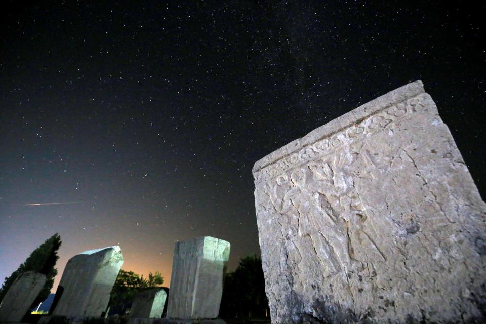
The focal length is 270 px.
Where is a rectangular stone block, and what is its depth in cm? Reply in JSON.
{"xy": [197, 278], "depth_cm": 456.5}
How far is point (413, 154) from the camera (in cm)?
228.3
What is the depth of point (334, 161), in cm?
271.9
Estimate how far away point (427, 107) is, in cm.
234.7
